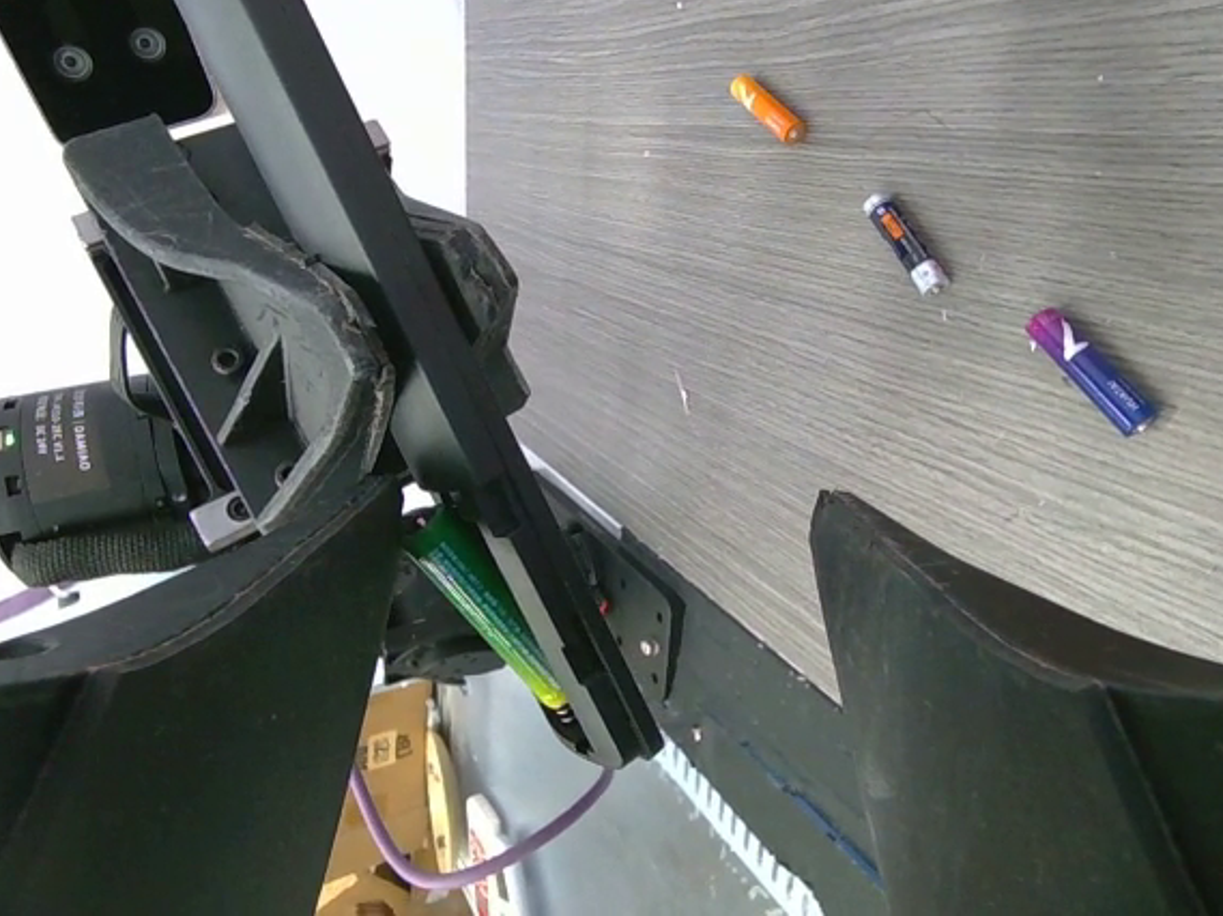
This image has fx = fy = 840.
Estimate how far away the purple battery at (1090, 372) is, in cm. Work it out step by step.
Real size ≈ 4.3 cm
Edge pixels: (1035, 317), (1145, 426)
Size in pixels = √((1145 − 1035)² + (426 − 317)²) = 155 px
Distance = focal length × real size ÷ size in pixels = 840 × 4.3 ÷ 155 = 23.3 cm
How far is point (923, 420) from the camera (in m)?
0.300
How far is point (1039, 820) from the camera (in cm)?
7.0
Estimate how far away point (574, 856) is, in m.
0.628
